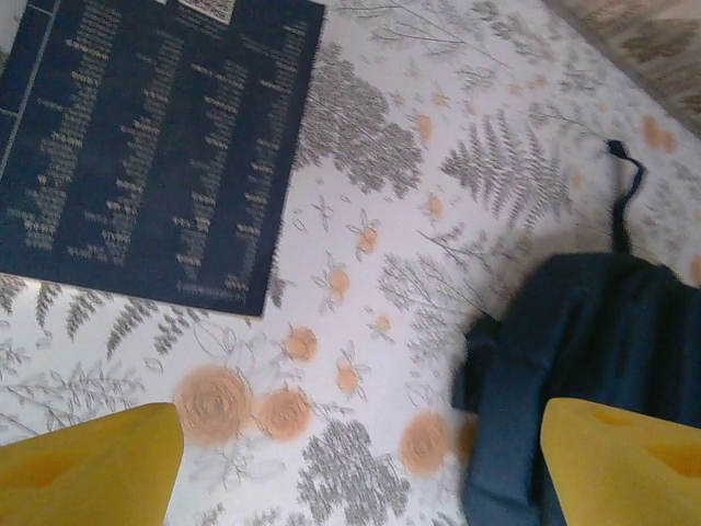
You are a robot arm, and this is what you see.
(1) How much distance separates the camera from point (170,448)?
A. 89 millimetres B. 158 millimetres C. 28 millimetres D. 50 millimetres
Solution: A
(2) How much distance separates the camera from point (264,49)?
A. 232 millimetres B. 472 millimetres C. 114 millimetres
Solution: A
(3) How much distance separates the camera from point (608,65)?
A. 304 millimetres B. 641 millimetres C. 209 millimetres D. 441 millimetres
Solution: D
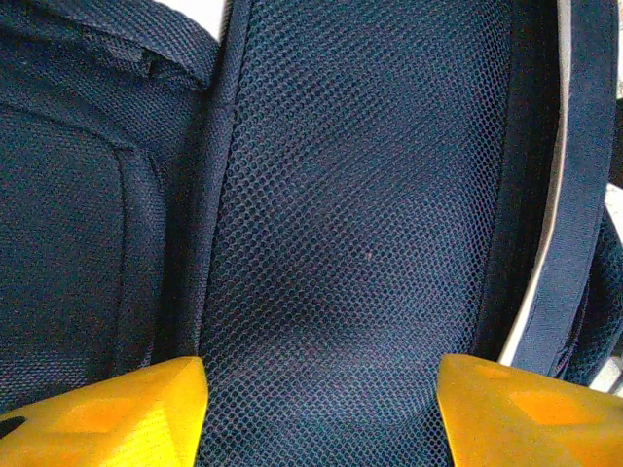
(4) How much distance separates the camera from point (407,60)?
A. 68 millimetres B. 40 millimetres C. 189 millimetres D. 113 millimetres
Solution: D
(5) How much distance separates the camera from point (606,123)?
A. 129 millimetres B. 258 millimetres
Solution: A
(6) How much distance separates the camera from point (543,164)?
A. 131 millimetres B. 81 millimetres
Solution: A
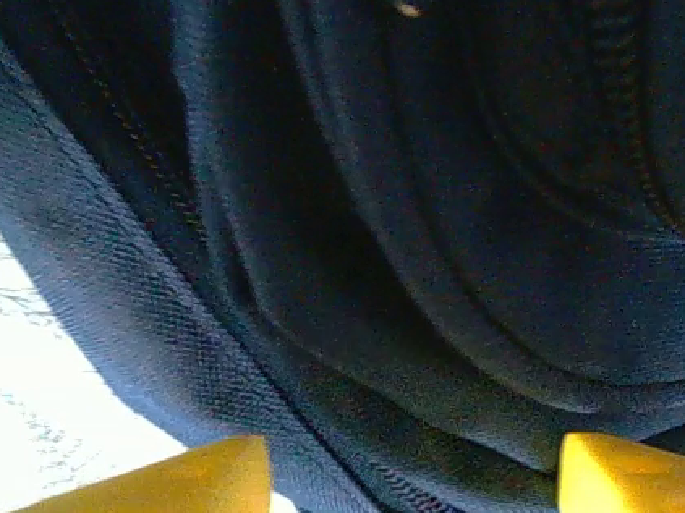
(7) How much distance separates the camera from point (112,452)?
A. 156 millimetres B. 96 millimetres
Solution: A
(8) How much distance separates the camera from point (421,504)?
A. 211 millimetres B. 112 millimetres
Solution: B
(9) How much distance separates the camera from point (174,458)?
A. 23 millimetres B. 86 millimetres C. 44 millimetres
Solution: B
